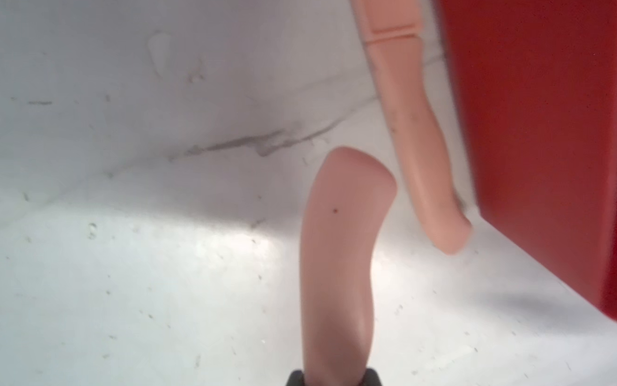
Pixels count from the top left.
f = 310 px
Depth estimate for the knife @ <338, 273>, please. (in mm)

Depth: 81 mm.

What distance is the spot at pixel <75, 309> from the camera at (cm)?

Close to 12.5 cm.

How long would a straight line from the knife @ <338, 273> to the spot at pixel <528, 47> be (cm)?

Approximately 7.1 cm.

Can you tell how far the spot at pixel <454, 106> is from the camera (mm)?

Maybe 120 mm.

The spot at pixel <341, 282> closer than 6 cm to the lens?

nope

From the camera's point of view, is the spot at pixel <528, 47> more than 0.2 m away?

nope

